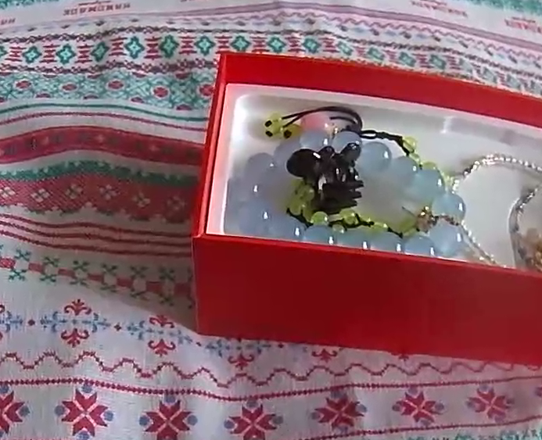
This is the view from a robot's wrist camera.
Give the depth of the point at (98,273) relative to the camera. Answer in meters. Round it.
About 0.21 meters.
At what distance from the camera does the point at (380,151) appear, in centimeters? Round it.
About 21 centimeters.
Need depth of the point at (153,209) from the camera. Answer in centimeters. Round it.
About 23 centimeters.
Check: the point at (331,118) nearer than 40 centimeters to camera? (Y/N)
Y.
